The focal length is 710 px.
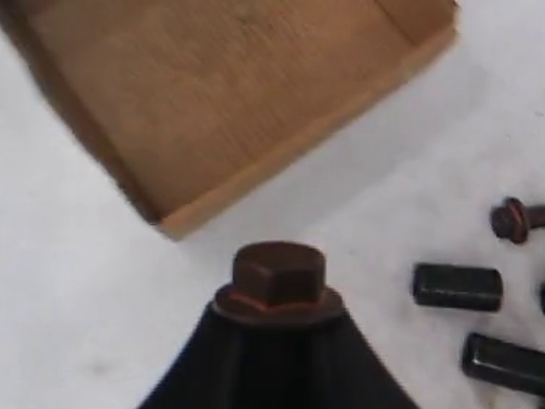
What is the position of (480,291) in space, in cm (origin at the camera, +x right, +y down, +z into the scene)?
(8.7, 3.6, 30.4)

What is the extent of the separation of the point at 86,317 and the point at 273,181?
0.330 ft

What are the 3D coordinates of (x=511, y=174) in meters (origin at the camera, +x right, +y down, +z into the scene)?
(0.109, -0.014, 0.328)

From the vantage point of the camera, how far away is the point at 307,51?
13.12 inches

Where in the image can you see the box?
(263,155)

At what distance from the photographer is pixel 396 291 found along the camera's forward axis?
31.8cm

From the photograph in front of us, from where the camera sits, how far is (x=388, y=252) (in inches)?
12.62

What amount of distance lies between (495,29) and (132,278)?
20.6 centimetres

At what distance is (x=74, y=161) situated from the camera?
32.2cm

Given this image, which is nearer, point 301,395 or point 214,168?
point 301,395

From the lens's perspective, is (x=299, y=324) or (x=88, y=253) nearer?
(x=299, y=324)

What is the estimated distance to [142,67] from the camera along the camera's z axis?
1.081 feet

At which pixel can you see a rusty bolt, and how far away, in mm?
(278, 273), 105 mm

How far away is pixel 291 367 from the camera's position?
10.4 cm

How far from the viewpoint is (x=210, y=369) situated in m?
0.09

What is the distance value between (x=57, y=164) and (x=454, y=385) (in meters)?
0.20

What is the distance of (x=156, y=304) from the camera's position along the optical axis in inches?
12.33

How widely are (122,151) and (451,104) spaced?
154 mm

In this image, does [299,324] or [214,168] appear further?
[214,168]
